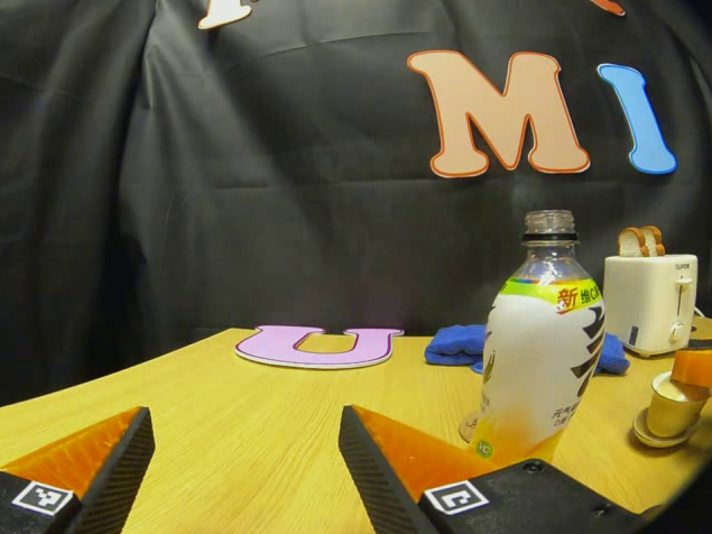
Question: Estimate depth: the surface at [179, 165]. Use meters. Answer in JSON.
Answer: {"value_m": 0.83}

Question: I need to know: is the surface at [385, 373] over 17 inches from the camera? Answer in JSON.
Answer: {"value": true}

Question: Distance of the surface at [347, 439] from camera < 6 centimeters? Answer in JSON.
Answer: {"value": false}

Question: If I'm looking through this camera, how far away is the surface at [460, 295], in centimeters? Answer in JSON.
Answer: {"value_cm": 80}

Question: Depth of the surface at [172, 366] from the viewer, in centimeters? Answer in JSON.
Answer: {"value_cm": 51}

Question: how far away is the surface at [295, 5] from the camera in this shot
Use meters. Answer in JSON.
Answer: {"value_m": 0.78}

